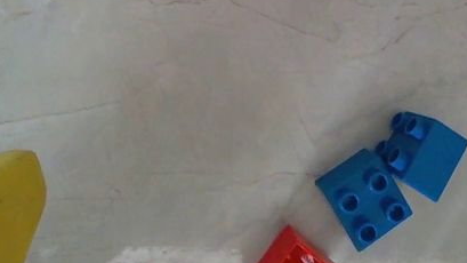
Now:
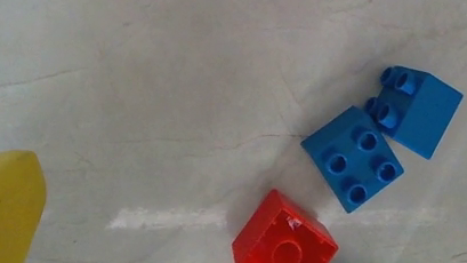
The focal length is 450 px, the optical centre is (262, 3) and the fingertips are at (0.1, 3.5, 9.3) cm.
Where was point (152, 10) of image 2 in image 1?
[182, 51]
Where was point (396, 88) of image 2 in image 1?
[405, 132]
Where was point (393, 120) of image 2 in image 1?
[402, 163]
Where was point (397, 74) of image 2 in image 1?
[407, 120]
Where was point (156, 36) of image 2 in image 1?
[185, 75]
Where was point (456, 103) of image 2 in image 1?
[462, 149]
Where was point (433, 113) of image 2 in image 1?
[440, 158]
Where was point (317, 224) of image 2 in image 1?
[329, 261]
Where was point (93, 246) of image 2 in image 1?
out of view
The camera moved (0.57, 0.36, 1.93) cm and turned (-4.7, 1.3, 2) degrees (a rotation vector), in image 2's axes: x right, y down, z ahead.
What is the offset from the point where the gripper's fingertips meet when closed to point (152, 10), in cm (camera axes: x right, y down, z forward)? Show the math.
In image 1: (182, 51)
Lens distortion: small
Corrected for the turn = (182, 51) rotated by (4.7, -1.3, -2) degrees = (173, 17)
Disparity in x = 173 − 152 = 21 px
Pixels from centre = 173 − 262 = -89 px
Depth = (focal length × move right − pixels from centre × move ahead) ÷ disparity = (450 × 0.57 − (-89) × 1.93) ÷ 21 = (256.5 − (-171.77)) ÷ 21 = 428.27 ÷ 21 = 20.4 cm
Right of the camera = (x − centre x) × depth ÷ focal length = (152 − 262) × 20.4 ÷ 450 = -5.0 cm
Down from the camera = (y − centre y) × depth ÷ focal length = (10 − 3) × 20.4 ÷ 450 = 0.3 cm
Offset = (right, down, depth) − fingertips = (-5.0, 0.3, 20.4) − (0.1, 3.5, 9.3) = (-5.1, -3.2, 11.1) cm
Between the fingers? no
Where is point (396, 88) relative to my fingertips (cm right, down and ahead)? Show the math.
In image 1: (405, 132)
Lens distortion: small
Corrected for the turn = (405, 132) rotated by (4.7, -1.3, -2) degrees = (395, 87)
Disparity in x = 395 − 396 = -1 px, too small to triangulate
Depth by eye ≈ 19.4 cm
Right of the camera = (x − centre x) × depth ÷ focal length = (396 − 262) × 19.4 ÷ 450 = 5.8 cm
Down from the camera = (y − centre y) × depth ÷ focal length = (88 − 3) × 19.4 ÷ 450 = 3.7 cm
Offset = (right, down, depth) − fingertips = (5.8, 3.7, 19.4) − (0.1, 3.5, 9.3) = (5.7, 0.2, 10.1) cm
Between the fingers? no
